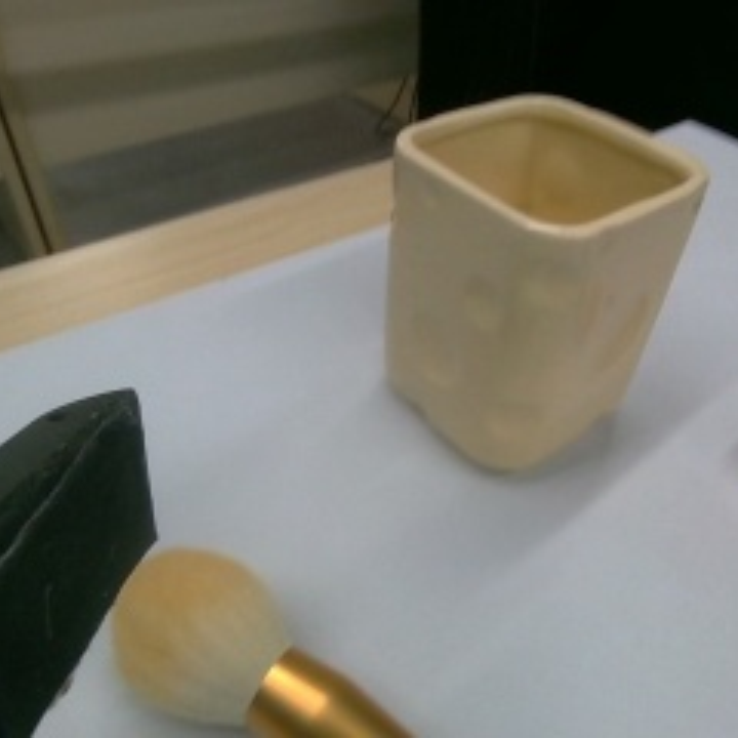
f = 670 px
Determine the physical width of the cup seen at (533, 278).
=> roughly 10.0 cm
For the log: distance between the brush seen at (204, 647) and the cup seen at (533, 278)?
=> roughly 13.2 cm
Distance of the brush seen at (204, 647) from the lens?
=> roughly 16.7 cm
